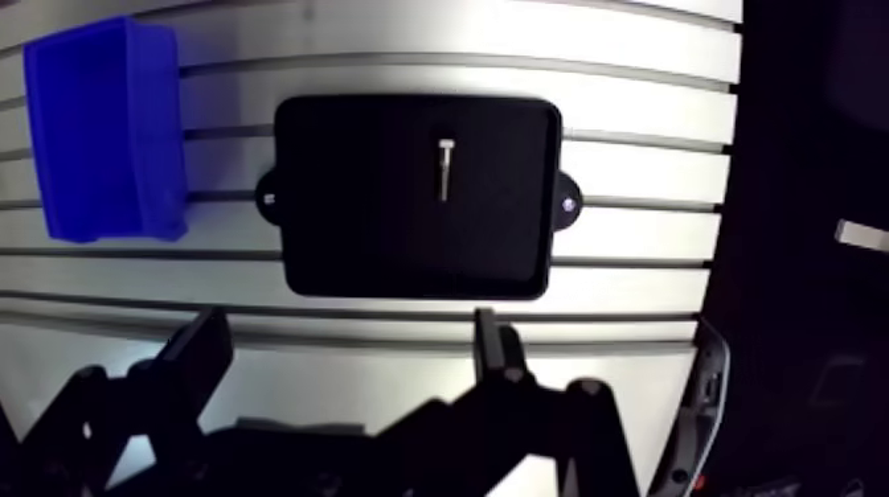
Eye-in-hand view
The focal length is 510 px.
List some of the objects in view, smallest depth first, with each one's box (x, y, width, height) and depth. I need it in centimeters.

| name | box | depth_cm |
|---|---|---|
| metal bolt | [438, 139, 17, 63] | 33.6 |
| blue plastic bin | [24, 17, 163, 225] | 33.7 |

